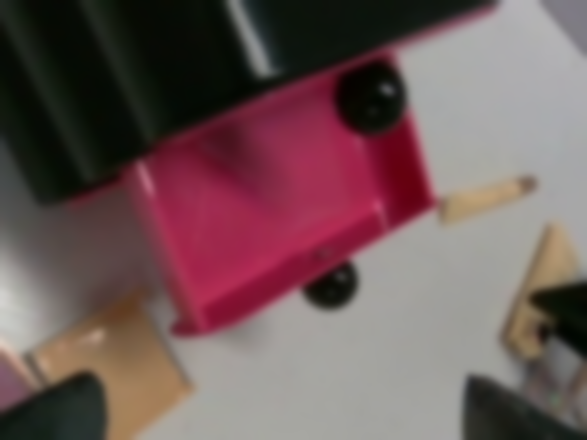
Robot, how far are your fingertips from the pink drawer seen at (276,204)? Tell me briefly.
18.7 centimeters in a straight line.

